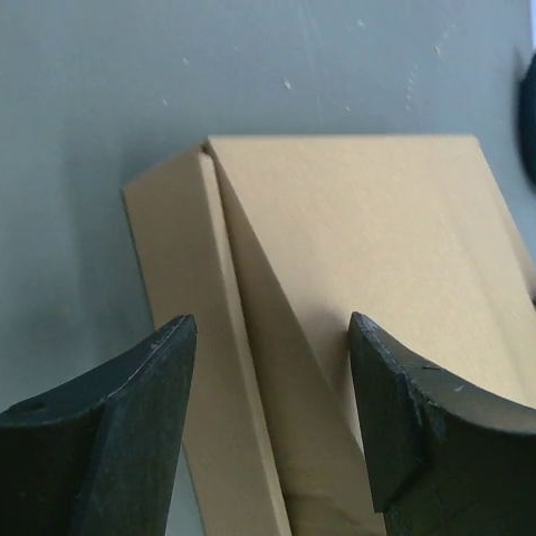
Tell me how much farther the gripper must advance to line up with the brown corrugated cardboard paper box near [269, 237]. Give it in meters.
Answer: 0.020m
